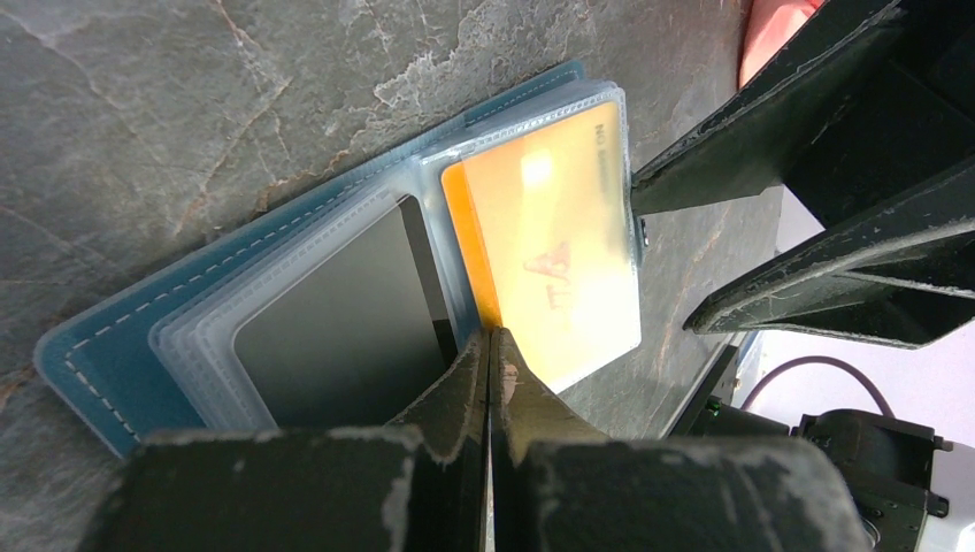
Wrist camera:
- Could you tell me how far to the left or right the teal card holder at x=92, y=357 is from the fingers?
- Left: 5.9 centimetres
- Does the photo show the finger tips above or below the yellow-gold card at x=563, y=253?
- Below
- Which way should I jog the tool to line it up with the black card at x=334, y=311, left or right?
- Left
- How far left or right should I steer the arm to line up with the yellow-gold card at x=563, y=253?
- Right: 2.2 centimetres
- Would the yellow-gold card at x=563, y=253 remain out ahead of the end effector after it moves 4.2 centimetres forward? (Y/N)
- N
